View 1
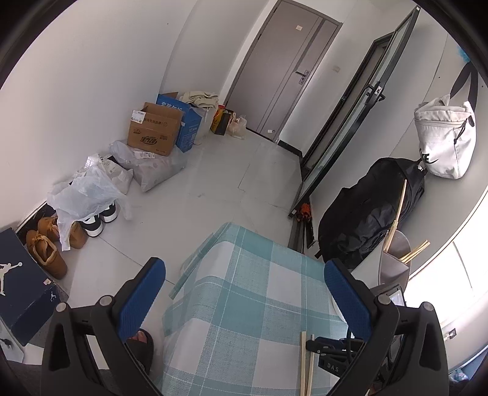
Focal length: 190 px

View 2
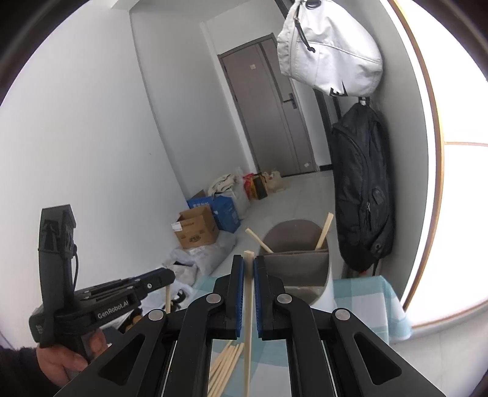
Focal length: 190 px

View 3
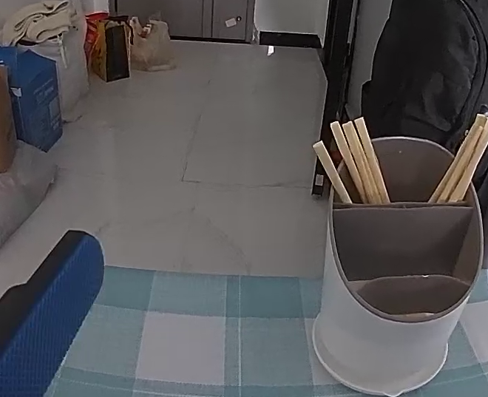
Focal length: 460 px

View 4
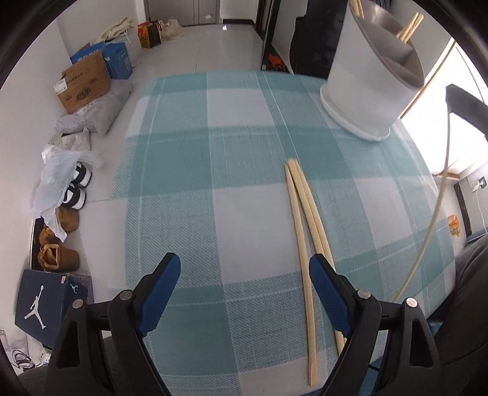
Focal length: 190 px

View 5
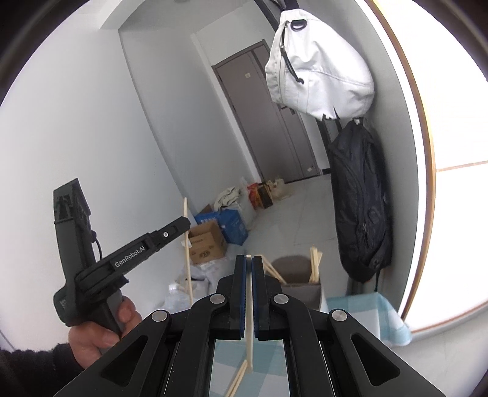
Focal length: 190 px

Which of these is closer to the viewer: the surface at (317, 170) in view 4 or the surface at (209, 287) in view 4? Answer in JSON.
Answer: {"estimate": "surface at (209, 287) in view 4"}
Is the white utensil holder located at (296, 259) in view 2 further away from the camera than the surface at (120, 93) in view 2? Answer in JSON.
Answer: {"estimate": false}
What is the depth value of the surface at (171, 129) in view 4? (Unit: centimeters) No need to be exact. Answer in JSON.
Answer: {"estimate_cm": 16}
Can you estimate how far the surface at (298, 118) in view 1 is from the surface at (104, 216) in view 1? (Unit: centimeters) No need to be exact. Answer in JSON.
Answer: {"estimate_cm": 220}
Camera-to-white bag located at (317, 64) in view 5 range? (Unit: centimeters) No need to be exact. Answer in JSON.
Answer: {"estimate_cm": 26}
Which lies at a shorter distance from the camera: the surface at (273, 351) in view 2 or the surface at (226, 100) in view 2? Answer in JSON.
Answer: {"estimate": "surface at (273, 351) in view 2"}
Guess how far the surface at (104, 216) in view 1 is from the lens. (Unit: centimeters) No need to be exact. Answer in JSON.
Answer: {"estimate_cm": 58}
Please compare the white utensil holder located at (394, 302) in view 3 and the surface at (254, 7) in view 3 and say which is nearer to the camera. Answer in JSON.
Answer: {"estimate": "white utensil holder located at (394, 302) in view 3"}
